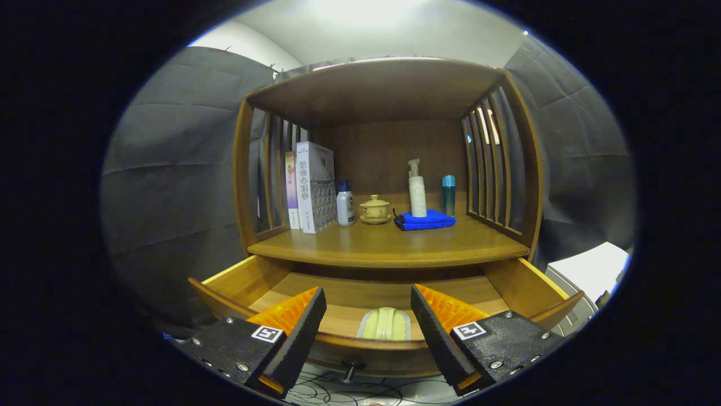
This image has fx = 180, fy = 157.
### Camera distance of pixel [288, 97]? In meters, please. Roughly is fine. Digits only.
0.32

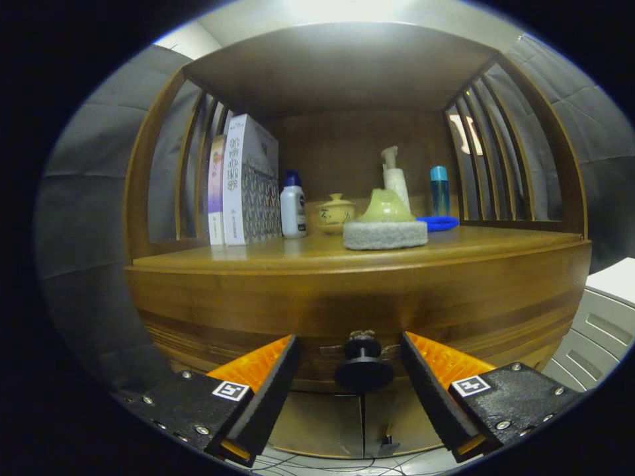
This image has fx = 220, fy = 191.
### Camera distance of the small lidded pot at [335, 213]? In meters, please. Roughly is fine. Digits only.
0.47

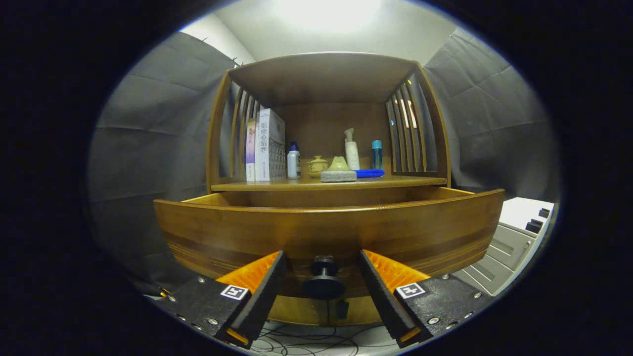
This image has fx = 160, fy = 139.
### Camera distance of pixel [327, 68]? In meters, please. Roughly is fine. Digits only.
0.35

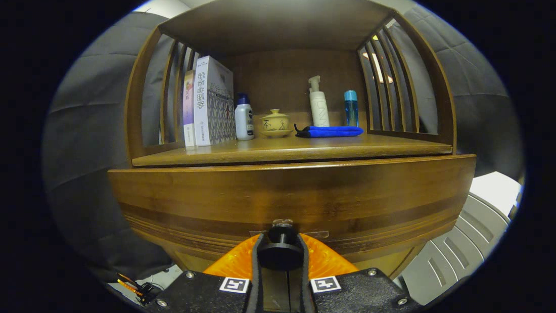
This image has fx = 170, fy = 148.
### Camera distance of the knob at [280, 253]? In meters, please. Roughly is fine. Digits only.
0.11

